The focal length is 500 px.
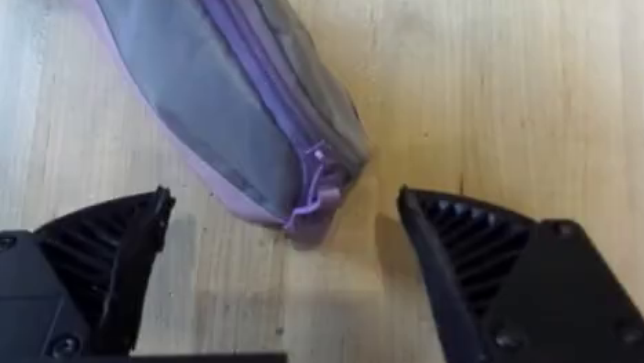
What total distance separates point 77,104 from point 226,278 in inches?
4.79

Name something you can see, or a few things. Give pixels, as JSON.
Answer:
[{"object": "bag", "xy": [208, 68]}]

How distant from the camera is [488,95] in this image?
28.7cm

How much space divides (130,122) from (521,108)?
21.4cm

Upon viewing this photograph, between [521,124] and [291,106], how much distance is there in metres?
0.159

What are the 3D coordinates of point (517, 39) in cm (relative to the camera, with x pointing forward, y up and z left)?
(29.4, 8.1, -11.0)

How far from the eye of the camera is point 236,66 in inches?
7.67

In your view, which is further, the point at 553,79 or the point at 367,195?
the point at 553,79

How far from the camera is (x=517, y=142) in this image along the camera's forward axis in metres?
0.285

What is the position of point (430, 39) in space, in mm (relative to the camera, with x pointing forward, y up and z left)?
(287, 80, -61)

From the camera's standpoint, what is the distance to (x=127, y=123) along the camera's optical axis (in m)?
0.261

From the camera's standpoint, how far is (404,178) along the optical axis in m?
0.275

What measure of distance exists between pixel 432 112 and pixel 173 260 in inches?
6.28

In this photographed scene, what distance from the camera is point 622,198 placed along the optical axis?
0.288 metres

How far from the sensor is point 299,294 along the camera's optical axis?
25.9 cm

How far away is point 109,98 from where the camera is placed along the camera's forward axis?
0.858 ft
